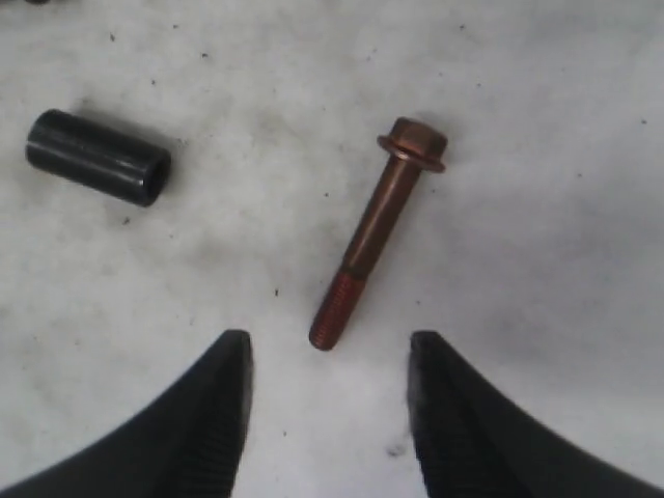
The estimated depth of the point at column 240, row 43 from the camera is 0.15 metres.
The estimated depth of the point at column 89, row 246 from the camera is 0.17 metres.
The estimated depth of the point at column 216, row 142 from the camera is 0.16 metres.
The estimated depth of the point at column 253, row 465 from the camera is 0.19 metres.
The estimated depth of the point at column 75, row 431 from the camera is 0.19 metres.
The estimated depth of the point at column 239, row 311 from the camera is 0.17 metres.
